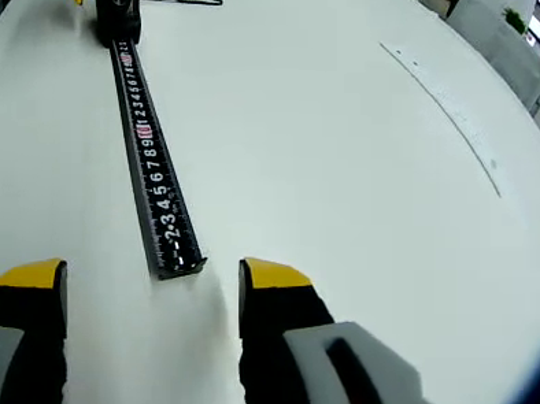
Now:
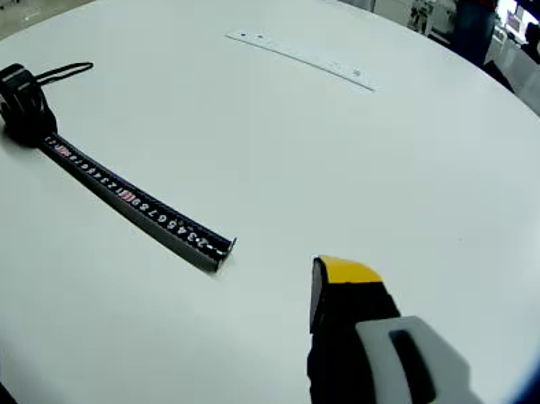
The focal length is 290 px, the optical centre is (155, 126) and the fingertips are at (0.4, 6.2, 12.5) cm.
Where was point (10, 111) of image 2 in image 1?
[100, 2]
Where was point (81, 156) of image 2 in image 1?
[138, 72]
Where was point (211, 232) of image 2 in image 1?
[191, 229]
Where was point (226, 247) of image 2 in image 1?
[190, 263]
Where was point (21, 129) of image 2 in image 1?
[103, 24]
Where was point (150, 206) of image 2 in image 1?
[157, 155]
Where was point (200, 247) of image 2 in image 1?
[165, 238]
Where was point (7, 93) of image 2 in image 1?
out of view
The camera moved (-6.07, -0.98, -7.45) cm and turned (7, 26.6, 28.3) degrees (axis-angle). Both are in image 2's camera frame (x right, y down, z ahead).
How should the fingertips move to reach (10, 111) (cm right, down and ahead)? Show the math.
In image 1: (100, 2)
Lens distortion: large, but it mostly cancels out here
Corrected for the turn = (100, 2) rotated by (-7, -26.6, -28.3) degrees = (-117, 101)
Disparity in x = -117 − 10 = -127 px
Pixels from centre = -117 − 155 = -272 px
Depth = (focal length × move right − pixels from centre × move ahead) / disparity = (290 × (-6.07) − (-272) × (-7.45)) / (-127) = (-1760.3 − 2026.4) / (-127) = -3786.7 / (-127) = 29.8 cm
Right of the camera ≈ -16.4 cm
Down from the camera ≈ -1.6 cm
Offset = (right, down, depth) − fingertips = (-16.4, -1.6, 29.8) − (0.4, 6.2, 12.5) = (-16.8, -7.8, 17.3) cm
Would the fingertips close on that exact spot? no
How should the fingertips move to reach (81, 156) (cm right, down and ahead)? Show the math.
In image 1: (138, 72)
Lens distortion: small
Corrected for the turn = (138, 72) rotated by (-7, -26.6, -28.3) degrees = (-25, 155)
Disparity in x = -25 − 81 = -106 px
Pixels from centre = -25 − 155 = -180 px
Depth = (focal length × move right − pixels from centre × move ahead) / disparity = (290 × (-6.07) − (-180) × (-7.45)) / (-106) = (-1760.3 − 1341) / (-106) = -3101.3 / (-106) = 29.3 cm
Right of the camera ≈ -7.6 cm
Down from the camera ≈ 3.2 cm
Offset = (right, down, depth) − fingertips = (-7.6, 3.2, 29.3) − (0.4, 6.2, 12.5) = (-8.0, -3.0, 16.8) cm
Would the fingertips close on that exact spot? no
